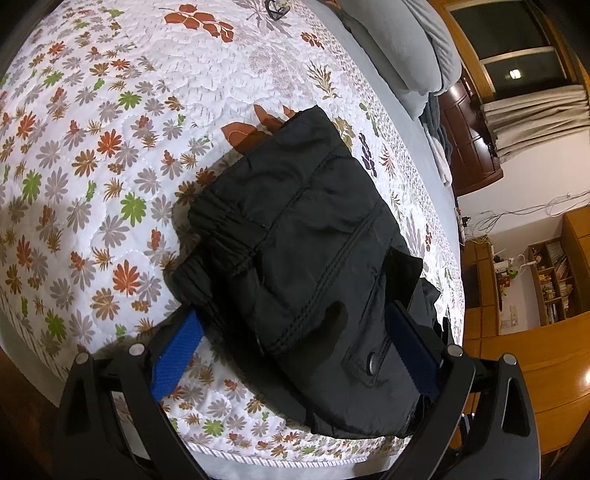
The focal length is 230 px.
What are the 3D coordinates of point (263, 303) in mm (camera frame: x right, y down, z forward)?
(-13, 24, 89)

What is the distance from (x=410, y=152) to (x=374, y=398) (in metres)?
0.762

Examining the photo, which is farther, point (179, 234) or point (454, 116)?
point (454, 116)

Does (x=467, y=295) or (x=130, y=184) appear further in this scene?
(x=467, y=295)

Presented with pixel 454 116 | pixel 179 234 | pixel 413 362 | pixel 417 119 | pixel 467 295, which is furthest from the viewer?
pixel 467 295

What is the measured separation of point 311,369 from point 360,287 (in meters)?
0.063

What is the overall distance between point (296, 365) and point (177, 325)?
0.183ft

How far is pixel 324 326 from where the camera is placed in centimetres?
10.9

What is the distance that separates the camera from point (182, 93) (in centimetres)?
10.8

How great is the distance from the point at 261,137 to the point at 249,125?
0.045 ft

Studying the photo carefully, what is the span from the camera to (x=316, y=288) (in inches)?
4.32

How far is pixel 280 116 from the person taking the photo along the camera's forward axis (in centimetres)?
18.4

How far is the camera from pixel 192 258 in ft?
0.307

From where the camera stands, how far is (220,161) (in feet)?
0.413

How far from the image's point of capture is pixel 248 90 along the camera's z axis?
157mm

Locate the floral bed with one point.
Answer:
[92,166]

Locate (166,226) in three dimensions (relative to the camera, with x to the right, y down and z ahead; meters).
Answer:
(-0.062, -0.008, 0.094)

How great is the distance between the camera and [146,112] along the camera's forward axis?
0.287ft
